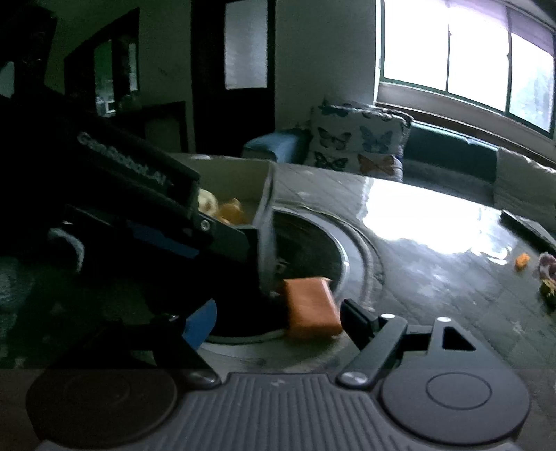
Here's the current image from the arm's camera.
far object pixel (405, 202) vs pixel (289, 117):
pixel (289, 117)
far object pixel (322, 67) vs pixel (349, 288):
pixel (322, 67)
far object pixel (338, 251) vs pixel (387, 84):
pixel (387, 84)
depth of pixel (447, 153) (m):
1.40
